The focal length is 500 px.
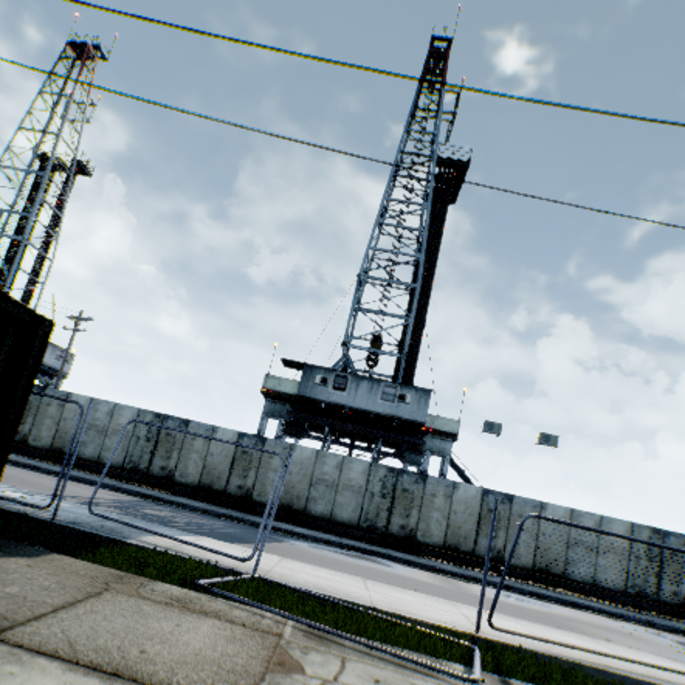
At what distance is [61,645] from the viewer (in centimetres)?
343

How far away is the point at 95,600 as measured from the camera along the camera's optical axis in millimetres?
4637

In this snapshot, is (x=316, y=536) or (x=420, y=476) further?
(x=420, y=476)

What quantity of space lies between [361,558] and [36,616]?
1362cm

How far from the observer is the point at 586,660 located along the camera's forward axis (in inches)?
306

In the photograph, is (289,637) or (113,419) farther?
(113,419)

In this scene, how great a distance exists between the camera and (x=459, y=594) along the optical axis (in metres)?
13.3

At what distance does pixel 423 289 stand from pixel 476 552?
18.0m

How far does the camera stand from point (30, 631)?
3530 millimetres

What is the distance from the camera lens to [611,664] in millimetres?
8022

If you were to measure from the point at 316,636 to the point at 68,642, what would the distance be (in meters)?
2.82

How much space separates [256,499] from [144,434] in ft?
19.9

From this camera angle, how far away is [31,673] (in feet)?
9.56

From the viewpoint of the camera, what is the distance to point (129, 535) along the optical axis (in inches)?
341

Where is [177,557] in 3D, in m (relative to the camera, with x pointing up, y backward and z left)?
(-3.59, -7.68, 2.73)

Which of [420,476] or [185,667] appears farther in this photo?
[420,476]

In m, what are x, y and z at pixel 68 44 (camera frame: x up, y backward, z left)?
(26.48, -46.09, 24.86)

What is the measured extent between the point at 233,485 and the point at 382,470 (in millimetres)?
6659

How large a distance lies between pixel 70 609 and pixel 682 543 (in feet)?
78.8

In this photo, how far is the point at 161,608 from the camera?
16.2 ft

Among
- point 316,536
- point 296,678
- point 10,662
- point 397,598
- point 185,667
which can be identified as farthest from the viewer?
point 316,536

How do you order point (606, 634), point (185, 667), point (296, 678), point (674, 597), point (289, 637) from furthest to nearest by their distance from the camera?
point (674, 597) > point (606, 634) > point (289, 637) > point (296, 678) > point (185, 667)

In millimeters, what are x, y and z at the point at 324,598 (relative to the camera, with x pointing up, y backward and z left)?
(-4090, -7427, 288)
